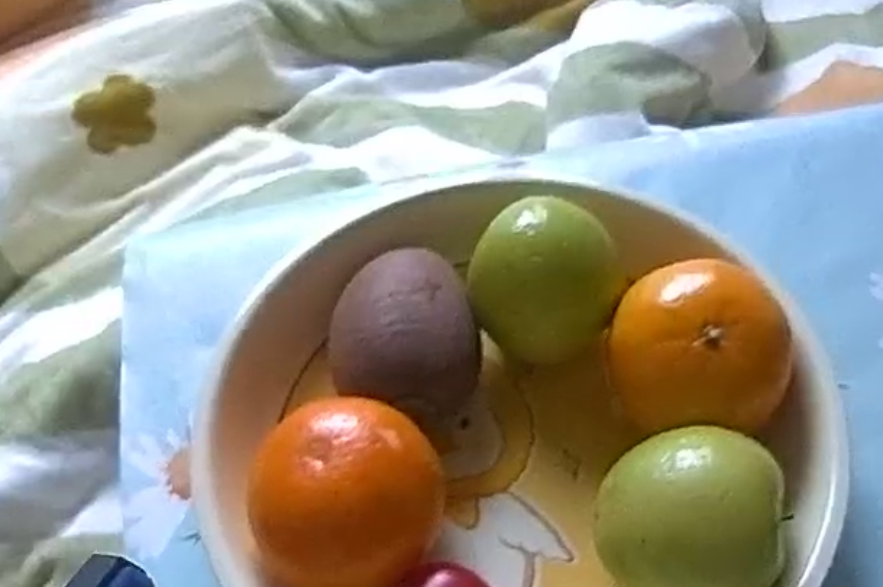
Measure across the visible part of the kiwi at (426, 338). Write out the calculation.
Real size ≈ 5.1 cm
Endpoints: (337, 300), (482, 363)
Size in the image = √((482 - 337)² + (363 - 300)²) = 158 px
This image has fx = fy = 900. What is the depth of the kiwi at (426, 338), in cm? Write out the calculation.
Depth = focal length · real size / size in the image = 900 · 5.1 / 158 = 29.1 cm
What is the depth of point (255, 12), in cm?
66.4
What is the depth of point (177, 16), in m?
0.65
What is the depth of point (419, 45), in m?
0.70
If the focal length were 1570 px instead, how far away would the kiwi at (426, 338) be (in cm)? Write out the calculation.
Depth = focal length · real size / size in the image = 1570 · 5.1 / 158 = 50.7 cm
